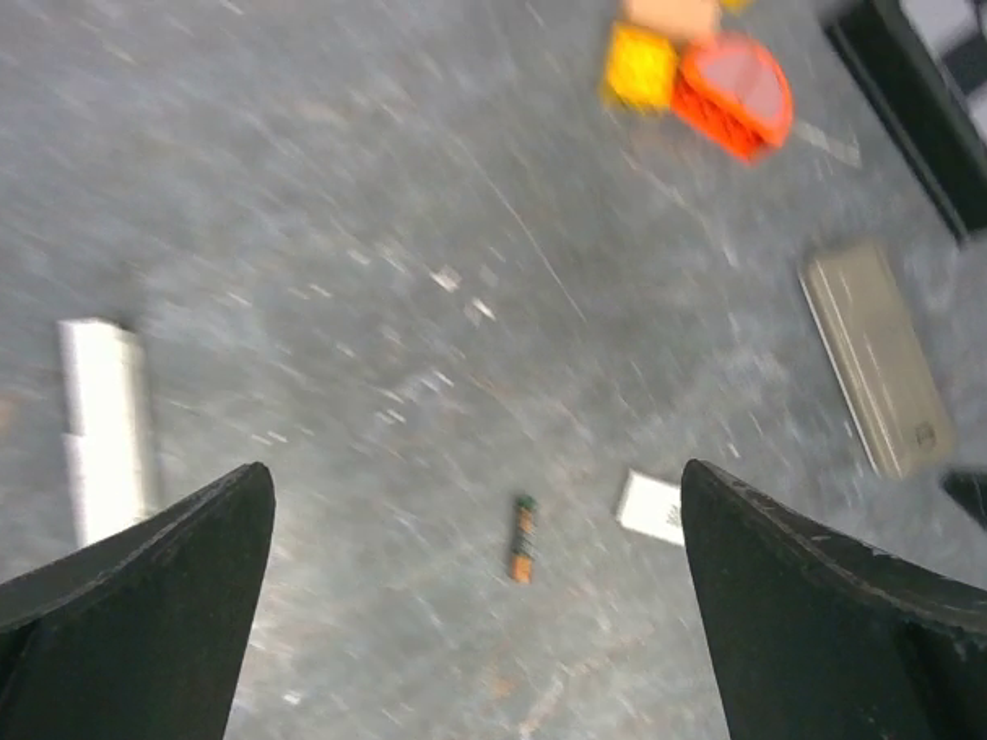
1. Determine the axial distance between the fingertips and the narrow white bar at (101, 356). In millimeters, please. Number only.
135
2. In this picture, the narrow white bar at (101, 356) is left of the gripper or right?
left
